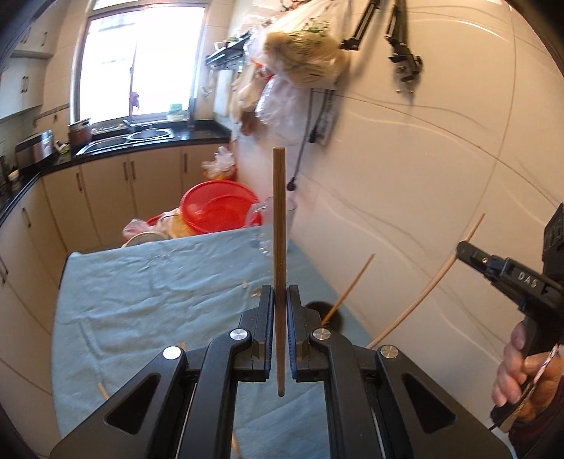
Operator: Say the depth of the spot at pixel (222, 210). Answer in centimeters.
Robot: 100.5 cm
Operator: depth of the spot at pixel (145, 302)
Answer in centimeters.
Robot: 39.6 cm
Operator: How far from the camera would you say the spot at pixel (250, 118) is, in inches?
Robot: 37.9 in
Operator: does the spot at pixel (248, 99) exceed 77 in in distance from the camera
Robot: no
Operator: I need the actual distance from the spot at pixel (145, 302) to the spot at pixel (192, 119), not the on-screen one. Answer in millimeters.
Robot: 1647 mm
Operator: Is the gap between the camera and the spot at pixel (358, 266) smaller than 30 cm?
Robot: no
